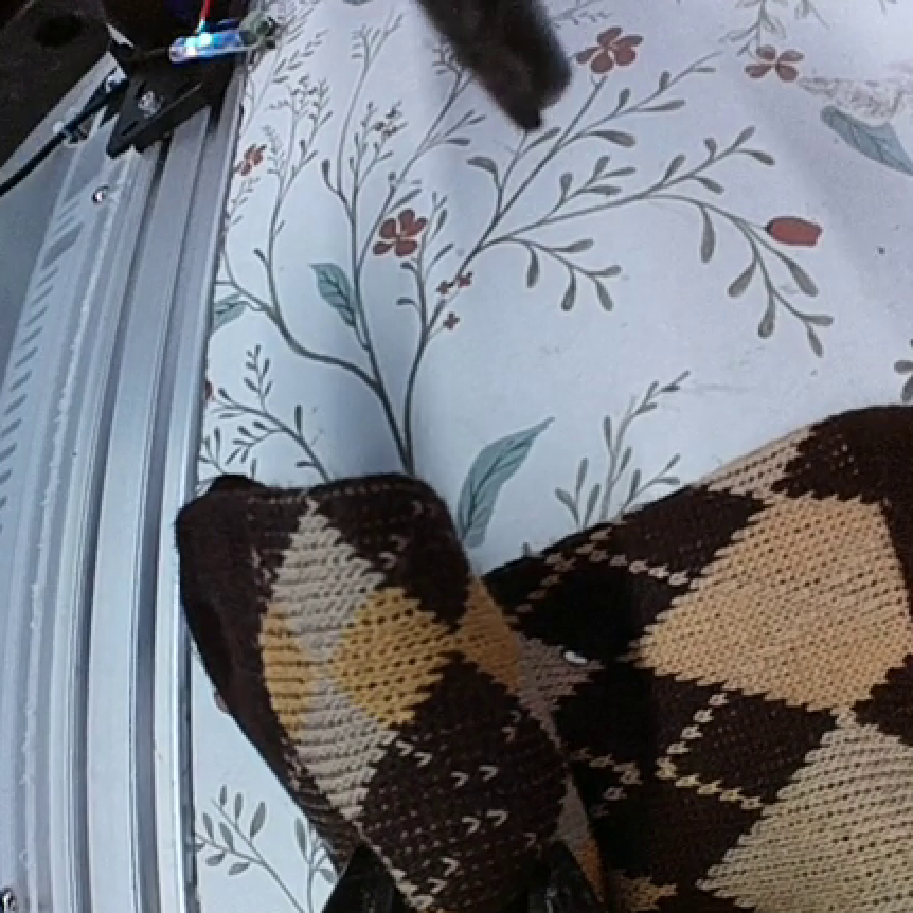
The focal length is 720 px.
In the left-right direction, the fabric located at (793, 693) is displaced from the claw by 4.3 cm to the right.
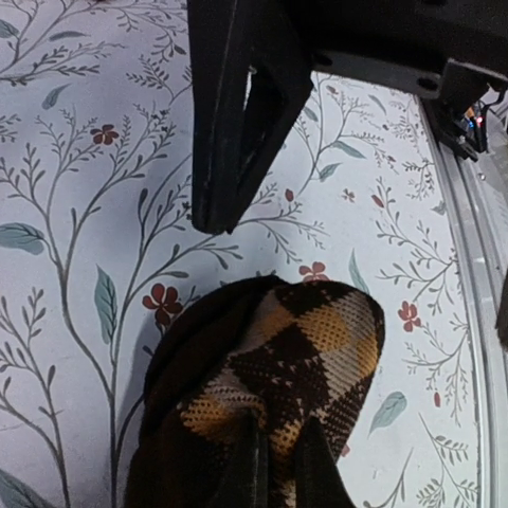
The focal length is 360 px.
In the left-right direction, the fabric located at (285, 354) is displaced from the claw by 0.1 cm to the right.
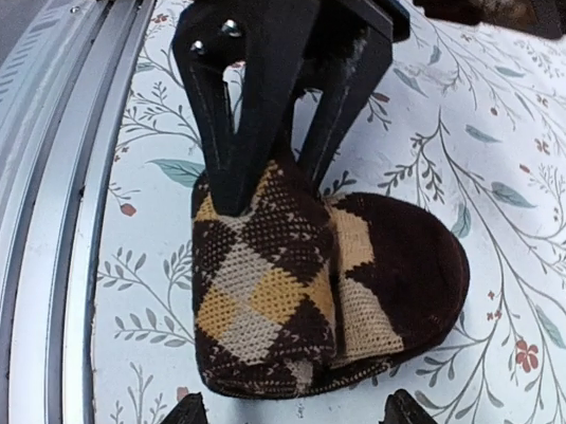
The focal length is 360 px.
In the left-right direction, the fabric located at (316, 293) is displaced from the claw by 0.6 cm to the right.
